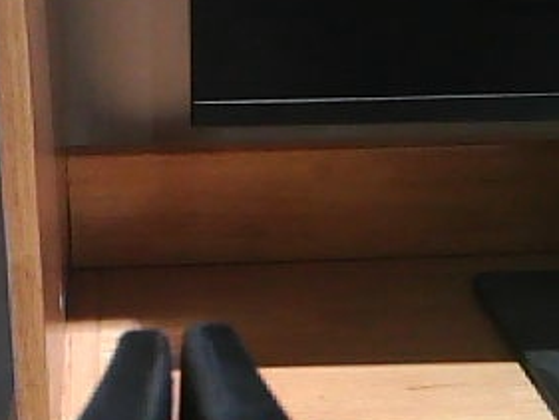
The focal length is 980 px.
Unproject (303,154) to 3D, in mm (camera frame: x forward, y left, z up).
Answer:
(619, -15, 35)

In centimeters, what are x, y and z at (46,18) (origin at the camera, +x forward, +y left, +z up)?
(45.2, 11.0, 9.0)

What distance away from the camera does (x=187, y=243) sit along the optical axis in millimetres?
633

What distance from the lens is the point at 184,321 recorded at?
0.578m

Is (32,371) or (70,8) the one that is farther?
(70,8)

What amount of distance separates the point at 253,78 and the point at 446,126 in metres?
0.230

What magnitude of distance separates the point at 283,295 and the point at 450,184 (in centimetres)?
13.2

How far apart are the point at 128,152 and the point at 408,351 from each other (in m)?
0.207

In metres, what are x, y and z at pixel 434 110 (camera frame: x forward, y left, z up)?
(0.456, -0.070, 0.045)

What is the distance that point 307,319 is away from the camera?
1.909ft

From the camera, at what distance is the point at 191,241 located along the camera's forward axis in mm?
633

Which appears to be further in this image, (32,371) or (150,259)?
(150,259)

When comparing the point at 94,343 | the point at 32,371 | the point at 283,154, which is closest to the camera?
the point at 32,371

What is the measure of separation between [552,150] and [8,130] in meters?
0.389

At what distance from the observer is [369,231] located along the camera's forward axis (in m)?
0.648

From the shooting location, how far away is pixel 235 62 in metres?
0.433

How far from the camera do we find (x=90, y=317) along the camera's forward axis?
0.579 m

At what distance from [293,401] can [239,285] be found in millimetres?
122

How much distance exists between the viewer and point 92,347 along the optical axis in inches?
21.69

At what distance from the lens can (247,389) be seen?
100 millimetres

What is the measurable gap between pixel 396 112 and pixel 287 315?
17.5 centimetres

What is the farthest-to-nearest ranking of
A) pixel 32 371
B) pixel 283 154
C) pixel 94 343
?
pixel 283 154, pixel 94 343, pixel 32 371
